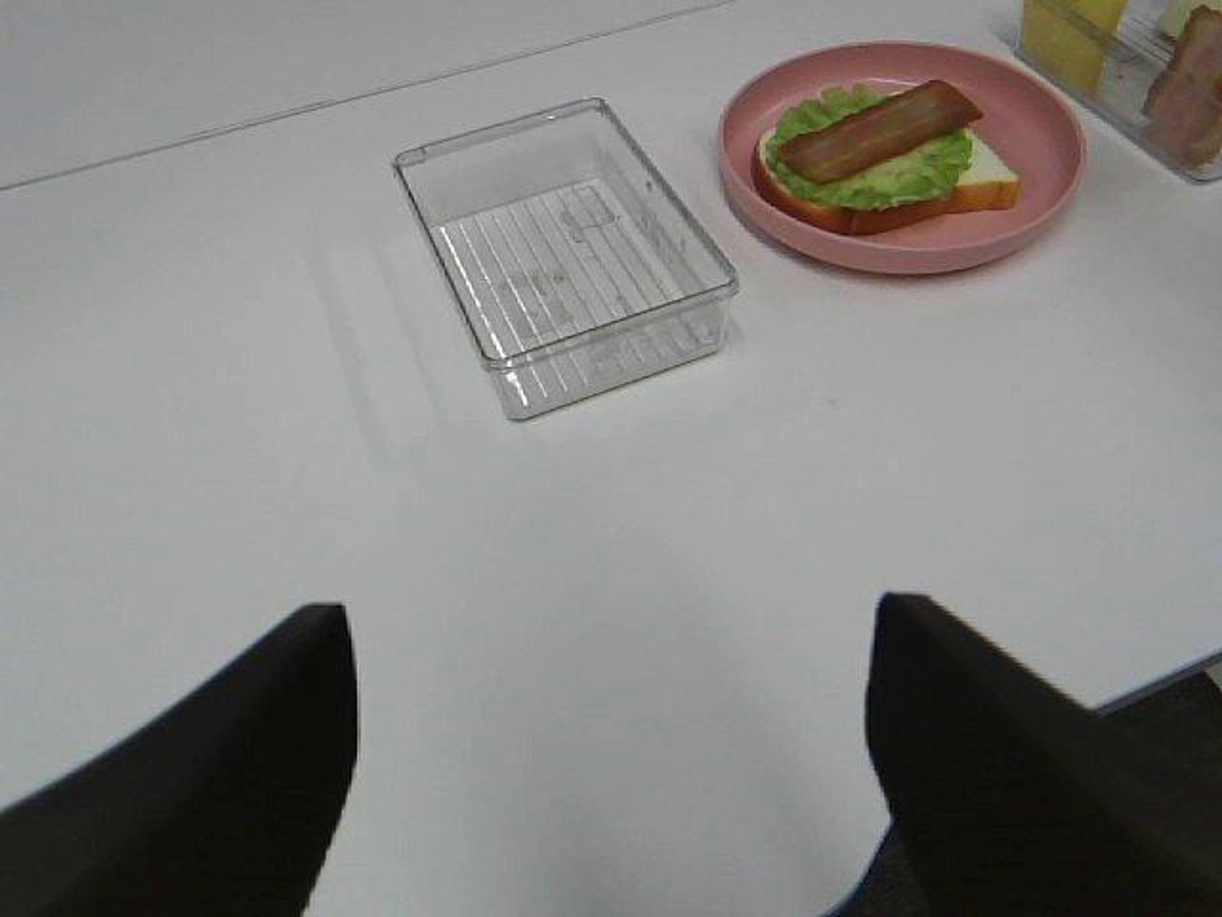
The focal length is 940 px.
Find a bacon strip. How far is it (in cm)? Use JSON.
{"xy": [930, 109], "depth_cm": 56.4}
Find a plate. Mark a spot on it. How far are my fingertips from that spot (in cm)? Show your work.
Where the fingertips would meet: pixel (606, 664), depth ≈ 12.1 cm
Plate: pixel (1028, 125), depth ≈ 57.6 cm
Ahead = object depth - fingertip depth = 57.6 - 12.1 = 45.5 cm
Right of the fingertips ≈ 25.5 cm
Down from the fingertips ≈ -20.8 cm
Total distance = √(ahead² + right² + down²) = √(45.5² + 25.5² + (-20.8)²) = 56.2 cm
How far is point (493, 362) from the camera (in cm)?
43.3
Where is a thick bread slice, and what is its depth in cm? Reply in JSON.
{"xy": [990, 186], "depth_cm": 53.6}
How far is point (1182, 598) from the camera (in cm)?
38.9
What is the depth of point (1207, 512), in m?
0.415
